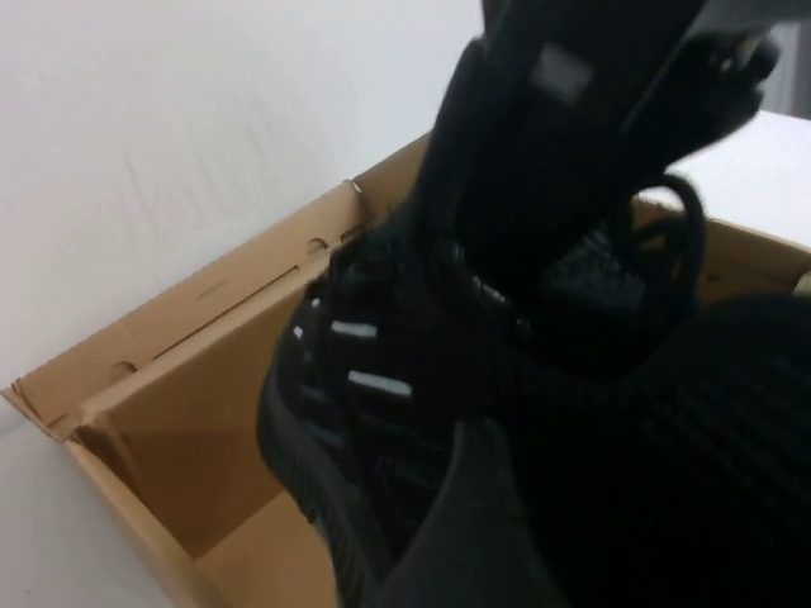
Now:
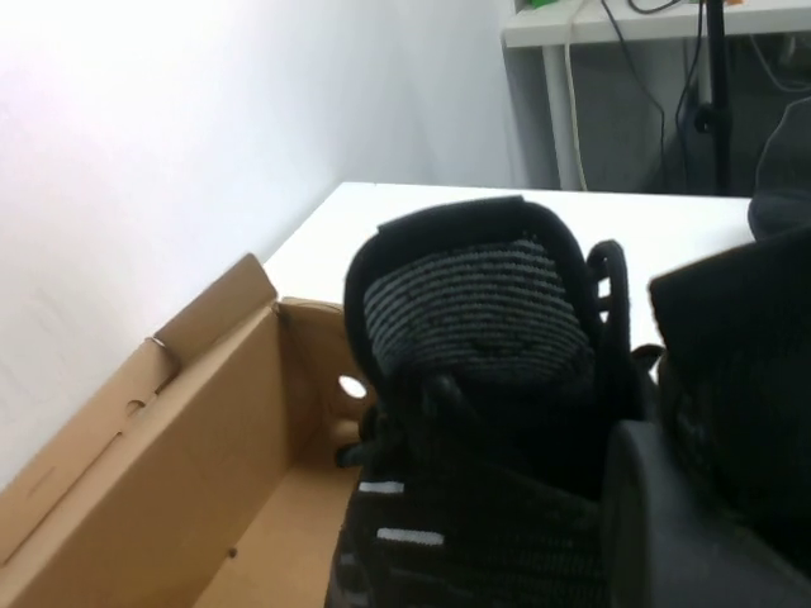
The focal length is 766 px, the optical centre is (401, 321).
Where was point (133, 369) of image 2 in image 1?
[325, 206]
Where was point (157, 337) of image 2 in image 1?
[356, 182]
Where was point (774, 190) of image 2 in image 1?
out of view
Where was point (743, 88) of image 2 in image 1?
out of view
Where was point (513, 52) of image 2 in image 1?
out of view
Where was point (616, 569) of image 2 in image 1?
on the gripper
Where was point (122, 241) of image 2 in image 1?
[347, 69]
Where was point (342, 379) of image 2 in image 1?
hidden
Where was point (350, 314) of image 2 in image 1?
moved
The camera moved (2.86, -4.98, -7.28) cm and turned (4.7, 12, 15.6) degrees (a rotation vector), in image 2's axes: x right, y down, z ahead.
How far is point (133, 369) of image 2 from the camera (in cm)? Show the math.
In image 1: (325, 206)
Lens distortion: small
Without the rotation = (325, 206) rotated by (-4.7, -12, -15.6) degrees = (139, 313)
Shift in y = 313 - 369 = -56 px
Pixels from centre = 313 - 321 = -8 px
Depth = (focal length × move down - pixels from centre × move ahead) / shift = (766 × (-4.98) - (-8) × (-7.28)) / (-56) = (-3814.68 - 58.24) / (-56) = -3872.92 / (-56) = 69.2 cm
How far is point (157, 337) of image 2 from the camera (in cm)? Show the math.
In image 1: (356, 182)
Lens distortion: small
Without the rotation = (356, 182) rotated by (-4.7, -12, -15.6) degrees = (165, 281)
Shift in y = 281 - 337 = -56 px
Pixels from centre = 281 - 321 = -40 px
Depth = (focal length × move down - pixels from centre × move ahead) / shift = (766 × (-4.98) - (-40) × (-7.28)) / (-56) = (-3814.68 - 291.2) / (-56) = -4105.88 / (-56) = 73.3 cm
